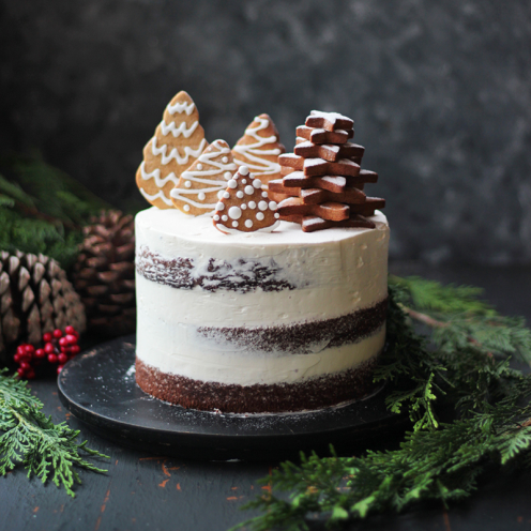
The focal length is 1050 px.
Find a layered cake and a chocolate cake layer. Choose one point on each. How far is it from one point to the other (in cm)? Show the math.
Layered cake: at (262, 277), depth ≈ 69.8 cm
Chocolate cake layer: at (258, 393), depth ≈ 71.7 cm
Gap in the image plane ≈ 7.9 cm
Depth gap = 71.7 − 69.8 = 1.9 cm
Distance = √(gap in the image plane² + depth gap²) = √(7.9² + 1.9²) = 8.1 cm
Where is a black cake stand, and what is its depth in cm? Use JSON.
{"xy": [206, 431], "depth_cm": 68.7}
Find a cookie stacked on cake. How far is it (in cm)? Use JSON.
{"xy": [324, 177], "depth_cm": 73.0}
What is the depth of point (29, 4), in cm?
113.7
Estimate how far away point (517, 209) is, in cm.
121.7
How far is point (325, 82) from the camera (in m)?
1.190
